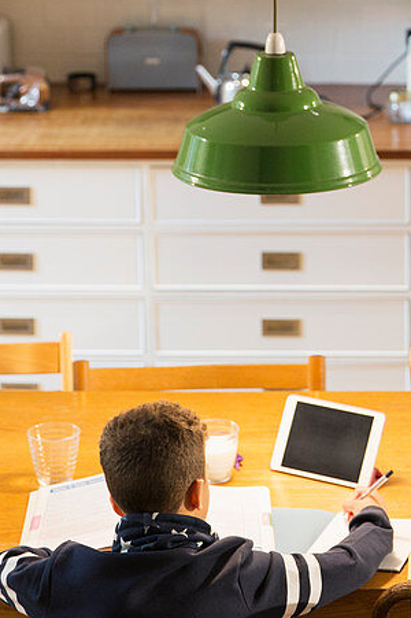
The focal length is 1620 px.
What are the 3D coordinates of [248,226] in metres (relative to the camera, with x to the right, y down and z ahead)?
(0.12, -0.23, 4.61)

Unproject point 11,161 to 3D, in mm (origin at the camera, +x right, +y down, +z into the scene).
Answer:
(-544, -417, 4594)

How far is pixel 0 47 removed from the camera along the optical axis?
5108mm

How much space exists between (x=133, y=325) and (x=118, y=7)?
3.68 feet

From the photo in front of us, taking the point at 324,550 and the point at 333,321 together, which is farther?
the point at 333,321

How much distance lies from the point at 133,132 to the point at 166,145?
19 centimetres

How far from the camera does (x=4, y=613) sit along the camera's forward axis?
2715 millimetres

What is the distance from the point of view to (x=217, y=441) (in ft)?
9.90

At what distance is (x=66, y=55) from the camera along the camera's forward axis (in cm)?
528

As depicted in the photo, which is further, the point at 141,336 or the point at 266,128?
the point at 141,336

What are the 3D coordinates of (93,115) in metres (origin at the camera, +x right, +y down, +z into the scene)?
(-0.34, -0.58, 4.88)

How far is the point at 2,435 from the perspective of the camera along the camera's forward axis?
326 centimetres

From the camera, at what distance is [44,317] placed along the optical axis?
15.6 feet

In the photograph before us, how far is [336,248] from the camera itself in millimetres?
4605

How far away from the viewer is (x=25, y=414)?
132 inches

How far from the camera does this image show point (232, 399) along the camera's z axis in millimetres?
3395

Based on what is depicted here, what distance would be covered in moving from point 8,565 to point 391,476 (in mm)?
810

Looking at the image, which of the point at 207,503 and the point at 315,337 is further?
the point at 315,337

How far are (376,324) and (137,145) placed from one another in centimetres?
85

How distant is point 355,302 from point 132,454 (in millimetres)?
2325

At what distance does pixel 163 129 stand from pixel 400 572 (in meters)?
2.26
